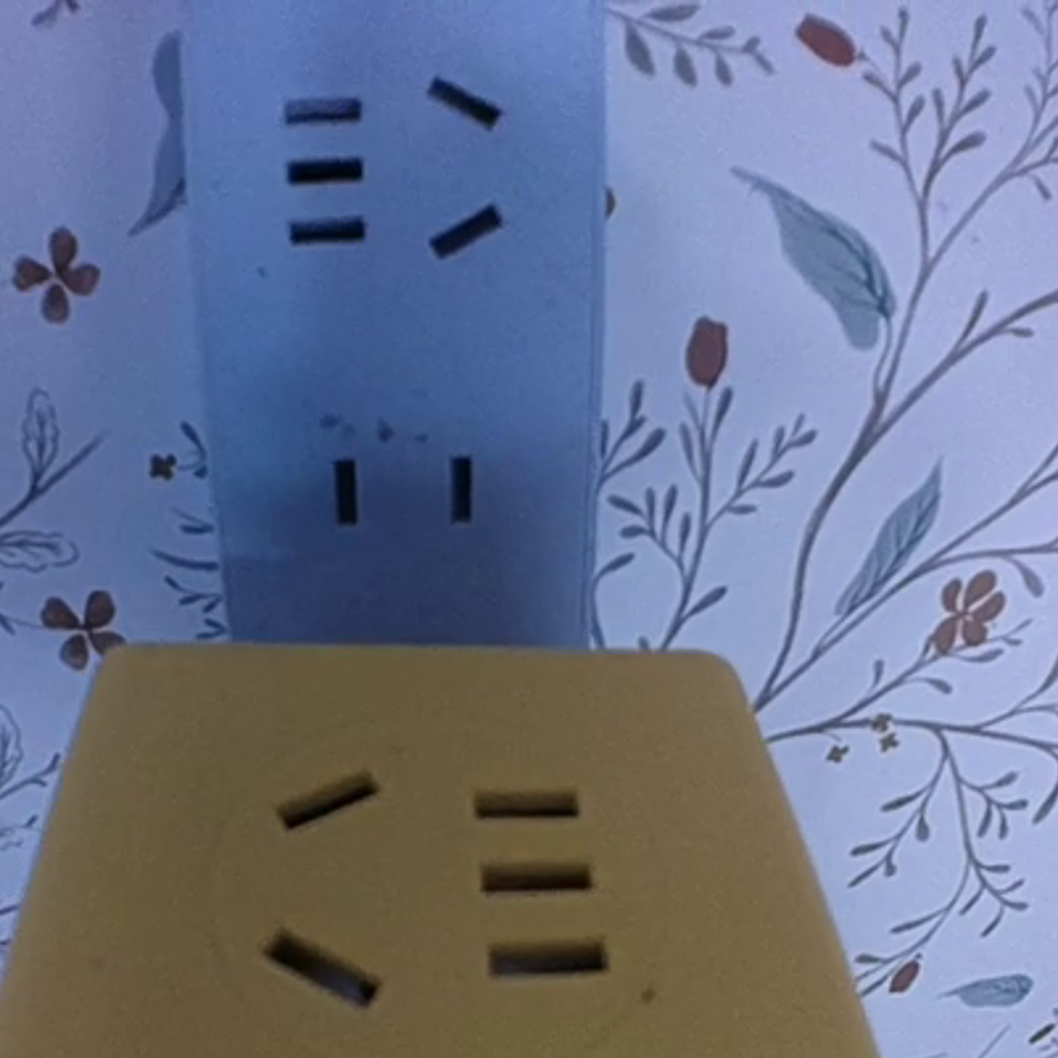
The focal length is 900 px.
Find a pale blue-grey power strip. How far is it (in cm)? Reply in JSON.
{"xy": [397, 156], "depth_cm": 8.3}
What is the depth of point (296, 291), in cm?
8.9
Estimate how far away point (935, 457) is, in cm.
12.3
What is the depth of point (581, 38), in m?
0.077
